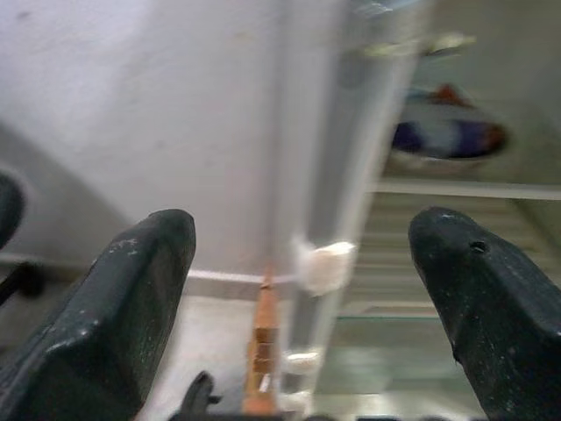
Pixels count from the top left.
Subtracting the depth of the surface at (145, 324) from that of the surface at (412, 132) gives 25.2 centimetres.
Between the surface at (472, 330) and the surface at (415, 260), the one that lies farther from the camera is the surface at (415, 260).
From where the picture was taken, the surface at (257, 32) is about 55.1 centimetres away.
